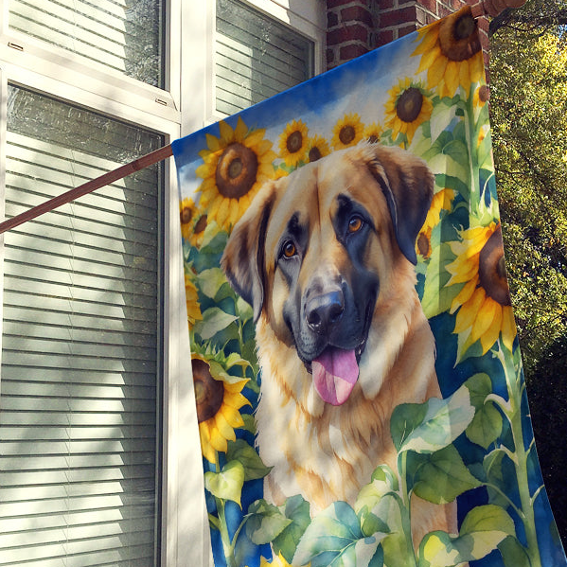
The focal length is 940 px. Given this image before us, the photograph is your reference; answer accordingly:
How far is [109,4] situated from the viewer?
3.60 metres

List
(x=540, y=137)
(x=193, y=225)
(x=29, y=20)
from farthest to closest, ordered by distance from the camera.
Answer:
1. (x=540, y=137)
2. (x=29, y=20)
3. (x=193, y=225)

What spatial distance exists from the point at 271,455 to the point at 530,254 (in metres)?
9.17

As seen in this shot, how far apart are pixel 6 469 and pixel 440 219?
1604mm

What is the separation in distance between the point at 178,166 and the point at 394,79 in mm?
681

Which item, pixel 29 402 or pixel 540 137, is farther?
pixel 540 137

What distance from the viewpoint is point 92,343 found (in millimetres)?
3374

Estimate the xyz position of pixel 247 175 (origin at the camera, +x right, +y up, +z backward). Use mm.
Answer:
(-99, 300, -2651)

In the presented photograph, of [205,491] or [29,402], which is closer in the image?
[205,491]

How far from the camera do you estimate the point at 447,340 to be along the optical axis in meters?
2.33

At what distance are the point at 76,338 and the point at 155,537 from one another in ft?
2.70

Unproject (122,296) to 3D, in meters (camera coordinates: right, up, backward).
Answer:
(-0.59, -0.05, -3.52)

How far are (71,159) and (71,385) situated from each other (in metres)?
0.79

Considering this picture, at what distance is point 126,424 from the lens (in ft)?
11.4

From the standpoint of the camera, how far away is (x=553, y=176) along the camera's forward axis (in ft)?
37.2

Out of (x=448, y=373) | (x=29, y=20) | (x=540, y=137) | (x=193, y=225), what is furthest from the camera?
(x=540, y=137)

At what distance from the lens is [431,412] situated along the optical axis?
2338 millimetres

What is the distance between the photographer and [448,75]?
2386mm

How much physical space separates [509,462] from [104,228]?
1.82 meters

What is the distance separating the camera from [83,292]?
11.0 feet

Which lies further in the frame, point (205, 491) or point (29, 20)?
point (29, 20)

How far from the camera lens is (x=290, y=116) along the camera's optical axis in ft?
8.54

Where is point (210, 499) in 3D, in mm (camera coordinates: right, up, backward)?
(-201, -597, -2596)
